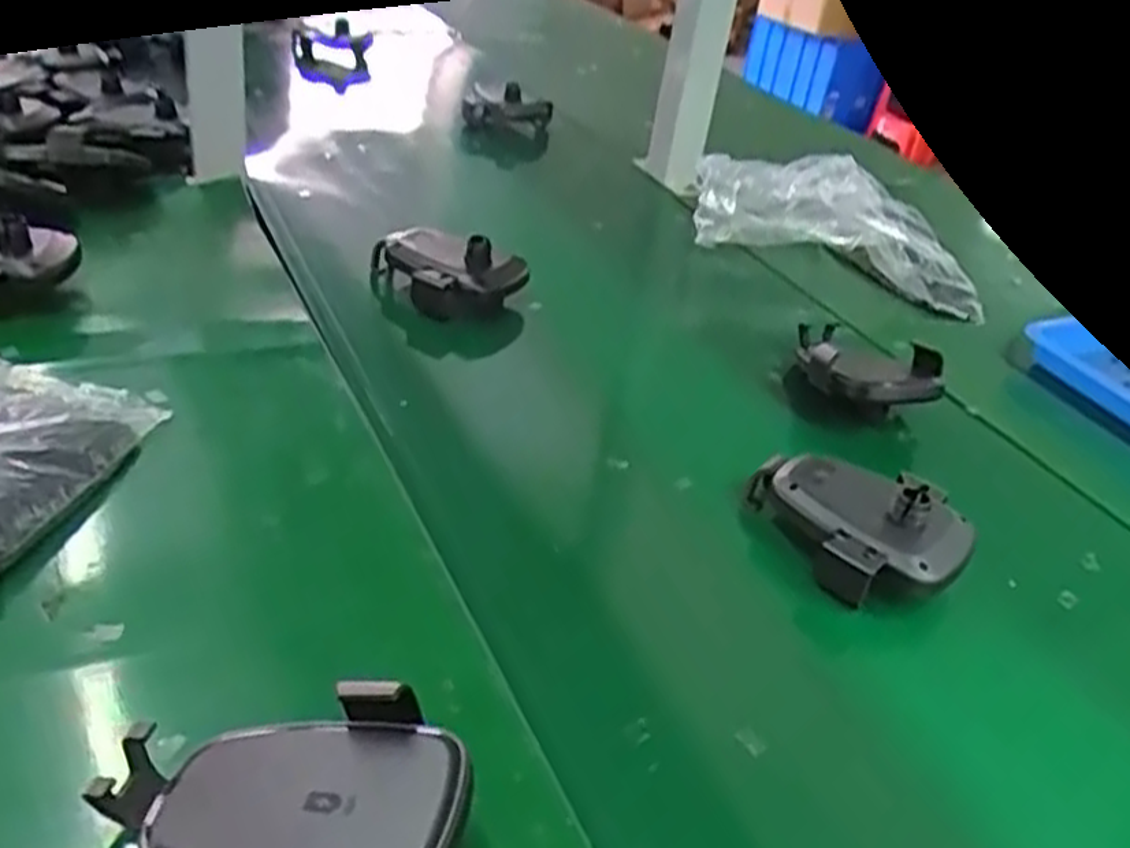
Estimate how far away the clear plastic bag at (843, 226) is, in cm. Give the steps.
Edge pixels: (693, 213), (979, 295)
Physical size ≈ 26.6 cm
Size in pixels = √((979 − 693)² + (295 − 213)²) = 298 px
Focal length ≈ 980 px
Depth = focal length × physical size ÷ size in pixels = 980 × 26.6 ÷ 298 = 87.5 cm
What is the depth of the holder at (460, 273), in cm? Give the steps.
Edge pixels: (371, 258), (528, 280)
Physical size ≈ 12.1 cm
Size in pixels = √((528 − 371)² + (280 − 258)²) = 159 px
Depth = focal length × physical size ÷ size in pixels = 980 × 12.1 ÷ 159 = 74.6 cm
